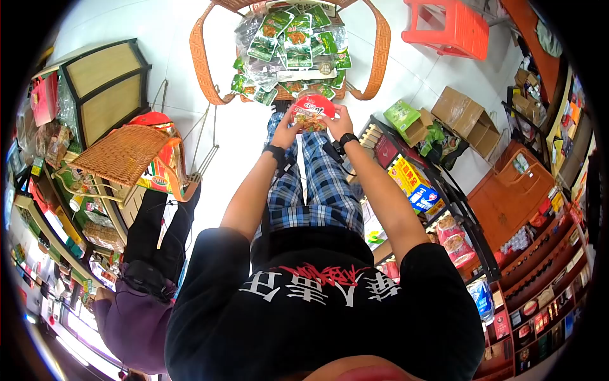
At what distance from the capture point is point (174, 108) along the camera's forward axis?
3.253 feet

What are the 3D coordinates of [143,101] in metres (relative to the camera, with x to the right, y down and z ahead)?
(-1.068, -0.654, 0.839)

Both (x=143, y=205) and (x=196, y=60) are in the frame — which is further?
(x=143, y=205)

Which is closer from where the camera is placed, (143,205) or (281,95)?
(281,95)

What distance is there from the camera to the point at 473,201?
4.962 ft

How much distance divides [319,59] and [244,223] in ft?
1.906

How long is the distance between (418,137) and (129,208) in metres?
2.099

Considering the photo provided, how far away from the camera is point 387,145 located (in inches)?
44.88

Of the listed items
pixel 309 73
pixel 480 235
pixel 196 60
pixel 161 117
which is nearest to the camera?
pixel 196 60

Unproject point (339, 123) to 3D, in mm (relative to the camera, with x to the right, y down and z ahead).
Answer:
(101, -217, 519)

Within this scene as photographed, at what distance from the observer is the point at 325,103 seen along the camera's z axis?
1.799 feet

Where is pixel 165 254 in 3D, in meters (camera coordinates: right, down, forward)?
(-0.778, 0.307, 0.865)

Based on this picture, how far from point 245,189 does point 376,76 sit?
0.472 meters

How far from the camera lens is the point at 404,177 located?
32.13 inches

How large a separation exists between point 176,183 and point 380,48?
843 millimetres

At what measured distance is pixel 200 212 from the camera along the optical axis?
4.743 feet

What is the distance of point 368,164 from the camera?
1.468 ft

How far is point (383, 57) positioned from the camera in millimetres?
399

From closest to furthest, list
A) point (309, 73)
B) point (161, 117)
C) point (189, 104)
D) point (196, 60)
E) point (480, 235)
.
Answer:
point (196, 60), point (309, 73), point (161, 117), point (480, 235), point (189, 104)

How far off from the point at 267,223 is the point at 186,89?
104.7cm

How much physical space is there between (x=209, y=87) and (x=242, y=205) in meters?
0.369

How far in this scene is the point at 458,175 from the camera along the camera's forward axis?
1.319 meters

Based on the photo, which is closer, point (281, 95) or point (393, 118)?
point (281, 95)
